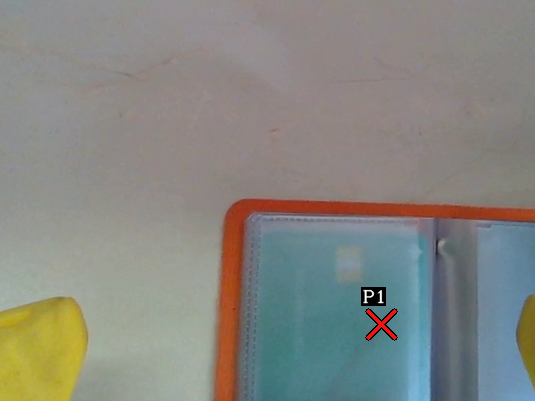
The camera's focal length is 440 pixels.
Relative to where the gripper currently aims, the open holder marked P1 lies 27 millimeters to the right and 38 millimeters down.
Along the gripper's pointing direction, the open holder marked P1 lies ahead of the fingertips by 35 millimeters.
